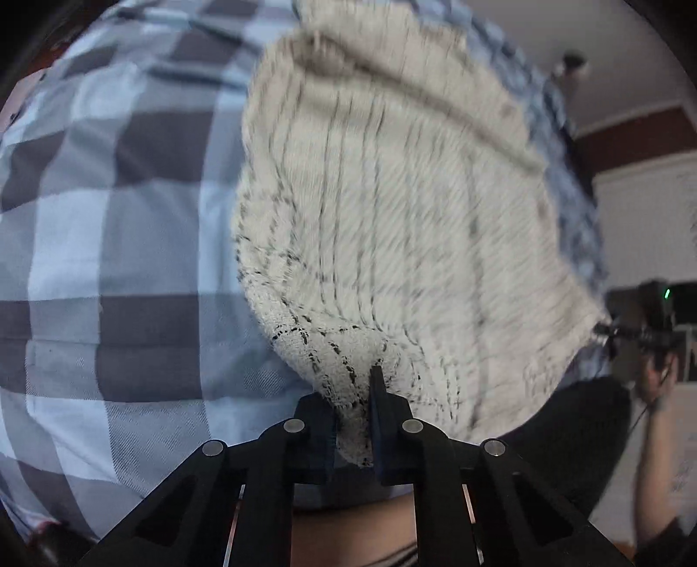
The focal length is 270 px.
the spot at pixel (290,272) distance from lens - 15 cm
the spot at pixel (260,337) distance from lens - 16 cm
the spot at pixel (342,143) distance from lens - 17 cm
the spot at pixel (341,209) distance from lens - 17 cm
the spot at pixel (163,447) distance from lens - 12 cm
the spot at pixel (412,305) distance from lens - 19 cm
